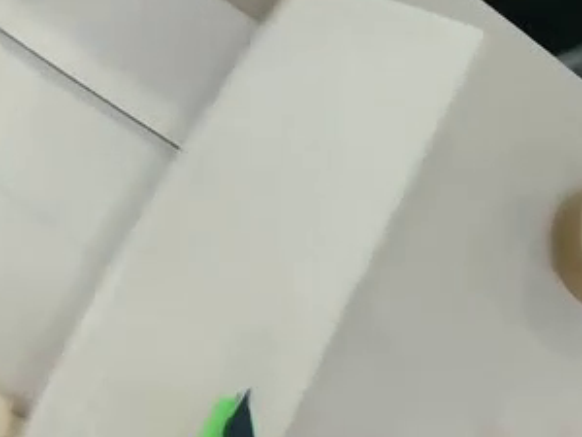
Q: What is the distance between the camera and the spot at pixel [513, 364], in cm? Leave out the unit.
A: 52.8
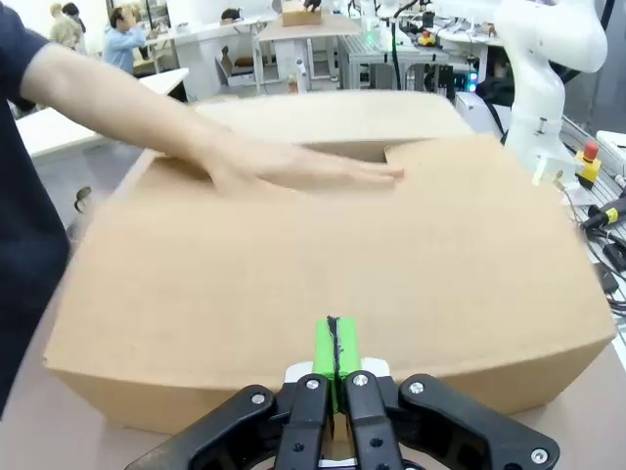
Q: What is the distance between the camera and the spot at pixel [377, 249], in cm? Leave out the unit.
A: 21.1
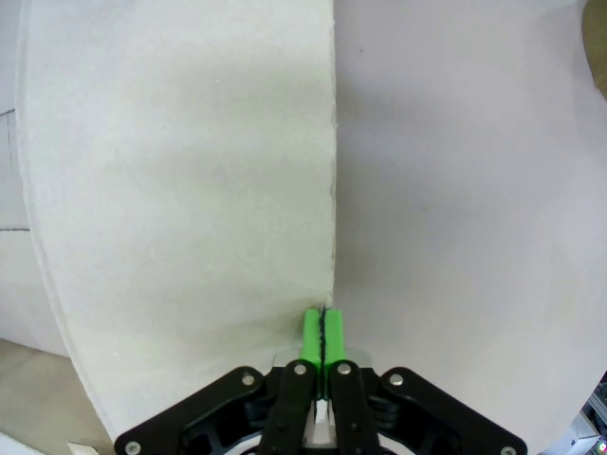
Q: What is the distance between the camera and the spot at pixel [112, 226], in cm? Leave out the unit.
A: 14.7
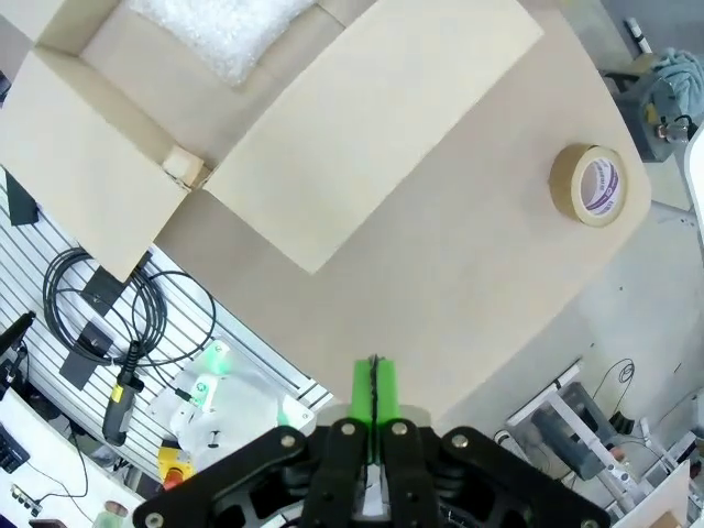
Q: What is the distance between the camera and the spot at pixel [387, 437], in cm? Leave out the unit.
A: 10.9
